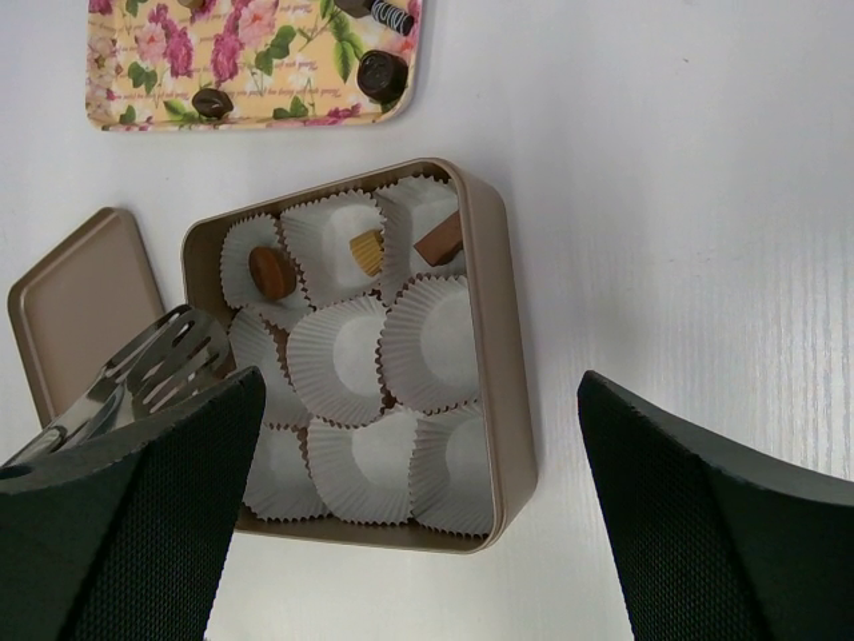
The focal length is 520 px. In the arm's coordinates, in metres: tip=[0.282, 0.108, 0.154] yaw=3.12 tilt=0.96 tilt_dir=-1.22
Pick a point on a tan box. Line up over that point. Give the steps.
Tan box: pixel (502, 383)
Spot straight below the gripper: (547, 352)
Offset right in the image ≈ -0.013 m
Offset up in the image ≈ -0.013 m
Image right, in the arm's axes = (cos(yaw), sin(yaw)) = (cos(3.12), sin(3.12)) = (-1.000, 0.022)
Image up, in the arm's axes = (-sin(yaw), cos(yaw)) = (-0.022, -1.000)
Move = offset right × image right + offset up × image up = -0.013 × (-1.000, 0.022) + (-0.013) × (-0.022, -1.000) = (0.013, 0.013) m
New position = tip + move = (0.282, 0.108) + (0.013, 0.013) = (0.295, 0.121) m
Distance to move = √(0.013² + 0.013²) = 0.018 m
Lined up to begin with (within 0.02 m)? 0.018 < 0.02, so yes
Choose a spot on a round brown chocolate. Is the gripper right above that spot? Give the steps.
Round brown chocolate: pixel (274, 274)
Spot straight below the gripper: (547, 352)
Offset right in the image ≈ -0.167 m
Offset up in the image ≈ 0.043 m
Image right, in the arm's axes = (cos(yaw), sin(yaw)) = (cos(3.12), sin(3.12)) = (-1.000, 0.022)
Image up, in the arm's axes = (-sin(yaw), cos(yaw)) = (-0.022, -1.000)
Move = offset right × image right + offset up × image up = -0.167 × (-1.000, 0.022) + 0.043 × (-0.022, -1.000) = (0.166, -0.047) m
New position = tip + move = (0.282, 0.108) + (0.166, -0.047) = (0.448, 0.061) m
Distance to move = √(0.166² + (-0.047)²) = 0.173 m
Lined up (within 0.02 m)? 0.173 ≥ 0.02, so no
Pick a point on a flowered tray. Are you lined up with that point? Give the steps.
Flowered tray: pixel (283, 56)
Spot straight below the gripper: (547, 352)
Offset right in the image ≈ -0.170 m
Offset up in the image ≈ 0.185 m
Image right, in the arm's axes = (cos(yaw), sin(yaw)) = (cos(3.12), sin(3.12)) = (-1.000, 0.022)
Image up, in the arm's axes = (-sin(yaw), cos(yaw)) = (-0.022, -1.000)
Move = offset right × image right + offset up × image up = -0.170 × (-1.000, 0.022) + 0.185 × (-0.022, -1.000) = (0.166, -0.189) m
New position = tip + move = (0.282, 0.108) + (0.166, -0.189) = (0.448, -0.081) m
Distance to move = √(0.166² + (-0.189)²) = 0.252 m
Lined up (within 0.02 m)? 0.252 ≥ 0.02, so no
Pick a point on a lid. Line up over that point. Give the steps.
Lid: pixel (90, 297)
Spot straight below the gripper: (547, 352)
Offset right in the image ≈ -0.393 m
Offset up in the image ≈ 0.032 m
Image right, in the arm's axes = (cos(yaw), sin(yaw)) = (cos(3.12), sin(3.12)) = (-1.000, 0.022)
Image up, in the arm's axes = (-sin(yaw), cos(yaw)) = (-0.022, -1.000)
Move = offset right × image right + offset up × image up = -0.393 × (-1.000, 0.022) + 0.032 × (-0.022, -1.000) = (0.392, -0.041) m
New position = tip + move = (0.282, 0.108) + (0.392, -0.041) = (0.674, 0.067) m
Distance to move = √(0.392² + (-0.041)²) = 0.394 m
Lined up to begin with (within 0.02 m)? 0.394 ≥ 0.02, so no
